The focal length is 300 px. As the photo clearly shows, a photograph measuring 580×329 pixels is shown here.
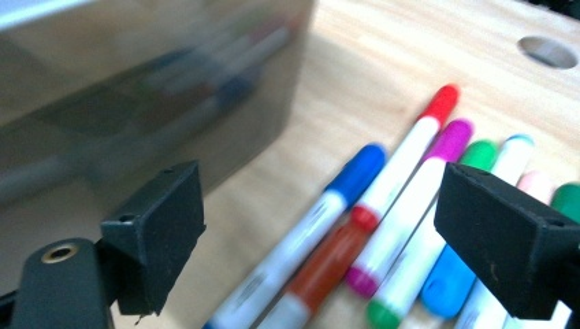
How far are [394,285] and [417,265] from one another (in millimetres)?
16

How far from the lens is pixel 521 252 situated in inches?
2.42

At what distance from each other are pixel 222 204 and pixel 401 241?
9.4cm

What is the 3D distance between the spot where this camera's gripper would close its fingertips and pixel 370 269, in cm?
5.4

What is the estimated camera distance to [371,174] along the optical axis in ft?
0.543

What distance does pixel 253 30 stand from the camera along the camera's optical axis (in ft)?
0.386

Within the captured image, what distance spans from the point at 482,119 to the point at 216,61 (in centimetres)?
19.6

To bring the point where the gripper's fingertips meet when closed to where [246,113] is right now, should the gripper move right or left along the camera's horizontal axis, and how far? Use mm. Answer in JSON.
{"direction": "left", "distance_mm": 30}

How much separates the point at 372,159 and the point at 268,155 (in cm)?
6.2

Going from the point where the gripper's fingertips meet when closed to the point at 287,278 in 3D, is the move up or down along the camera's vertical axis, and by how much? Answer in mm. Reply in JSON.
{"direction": "down", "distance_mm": 45}

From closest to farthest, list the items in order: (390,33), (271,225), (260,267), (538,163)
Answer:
(260,267), (271,225), (538,163), (390,33)

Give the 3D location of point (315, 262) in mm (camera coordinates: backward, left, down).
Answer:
(-135, -12, 45)

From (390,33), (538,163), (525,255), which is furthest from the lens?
(390,33)

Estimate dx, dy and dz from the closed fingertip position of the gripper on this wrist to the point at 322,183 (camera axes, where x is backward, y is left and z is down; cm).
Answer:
(-6.2, -1.0, 0.4)

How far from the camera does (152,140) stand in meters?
0.113

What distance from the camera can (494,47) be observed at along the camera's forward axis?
271mm

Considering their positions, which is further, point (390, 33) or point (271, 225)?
point (390, 33)

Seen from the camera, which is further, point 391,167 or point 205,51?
point 391,167

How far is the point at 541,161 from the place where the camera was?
195mm

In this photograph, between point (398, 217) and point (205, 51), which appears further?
point (398, 217)

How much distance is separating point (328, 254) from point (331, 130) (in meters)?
0.089

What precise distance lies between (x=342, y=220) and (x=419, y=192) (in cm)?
4.4

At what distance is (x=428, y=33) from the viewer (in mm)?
277

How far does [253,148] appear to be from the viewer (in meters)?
0.174

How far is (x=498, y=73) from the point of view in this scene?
0.812 feet

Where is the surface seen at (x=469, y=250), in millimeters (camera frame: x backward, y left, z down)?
(-77, -47, 22)

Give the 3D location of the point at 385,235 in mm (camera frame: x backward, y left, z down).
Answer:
(-145, -47, 35)
